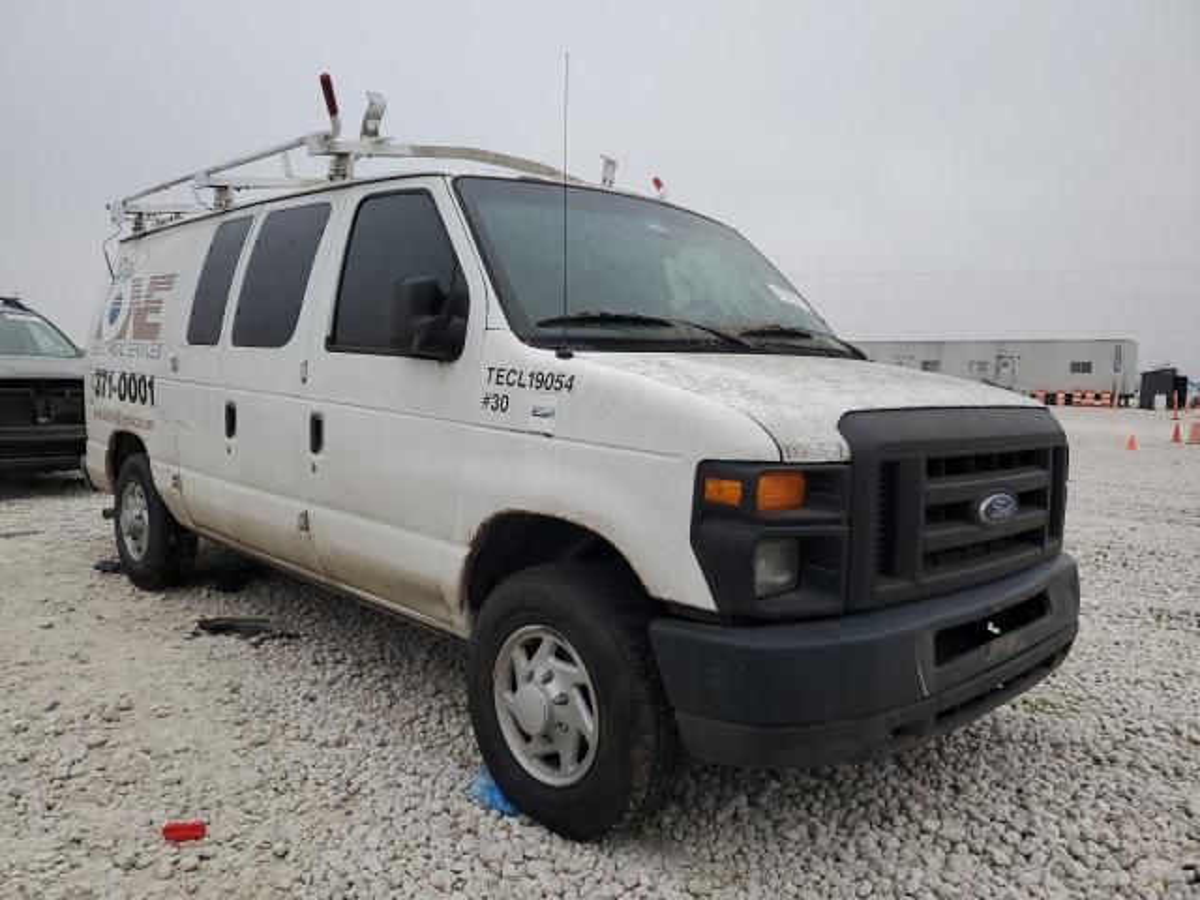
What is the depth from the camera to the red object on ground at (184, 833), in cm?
274.2
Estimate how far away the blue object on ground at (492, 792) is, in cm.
299.6
